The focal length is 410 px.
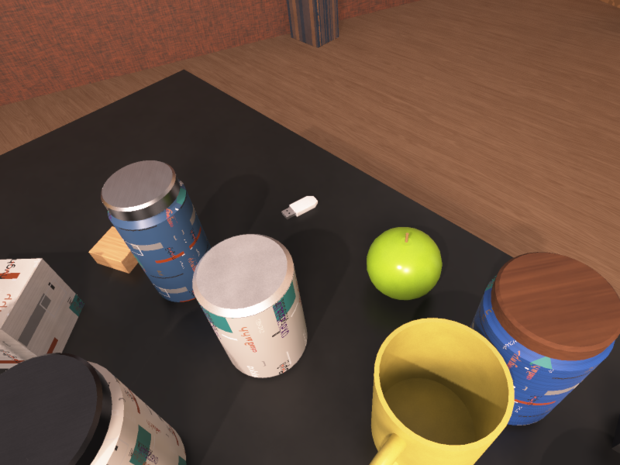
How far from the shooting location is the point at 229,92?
224.8 centimetres

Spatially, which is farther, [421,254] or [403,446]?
[421,254]

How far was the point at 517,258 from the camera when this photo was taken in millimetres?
261

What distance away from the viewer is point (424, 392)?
0.330 metres

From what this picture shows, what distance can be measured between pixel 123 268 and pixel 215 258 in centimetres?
18.8

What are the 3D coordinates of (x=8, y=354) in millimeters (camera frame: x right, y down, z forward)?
(-262, 106, 357)

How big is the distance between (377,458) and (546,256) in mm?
161

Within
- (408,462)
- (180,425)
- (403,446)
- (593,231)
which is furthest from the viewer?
(593,231)

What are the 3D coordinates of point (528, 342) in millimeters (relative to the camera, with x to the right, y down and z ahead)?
(123, 62, 232)

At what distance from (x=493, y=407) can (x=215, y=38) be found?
272.2 centimetres

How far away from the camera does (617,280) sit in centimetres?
127.0

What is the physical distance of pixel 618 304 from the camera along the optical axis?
234 mm

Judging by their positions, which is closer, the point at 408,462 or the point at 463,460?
the point at 463,460

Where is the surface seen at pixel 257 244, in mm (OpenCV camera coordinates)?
(-39, 9, 309)

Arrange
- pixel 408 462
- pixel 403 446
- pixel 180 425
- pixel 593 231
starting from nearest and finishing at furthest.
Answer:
pixel 403 446
pixel 408 462
pixel 180 425
pixel 593 231

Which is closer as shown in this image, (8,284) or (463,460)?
(463,460)

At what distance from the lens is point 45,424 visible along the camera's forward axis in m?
0.209

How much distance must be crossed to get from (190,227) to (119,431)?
176 millimetres

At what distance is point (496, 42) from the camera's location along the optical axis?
7.691ft

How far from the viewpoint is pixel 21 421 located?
0.211 meters

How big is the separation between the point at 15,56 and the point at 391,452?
2.826 metres

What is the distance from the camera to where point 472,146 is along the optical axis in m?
1.756

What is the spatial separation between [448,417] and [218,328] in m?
0.188
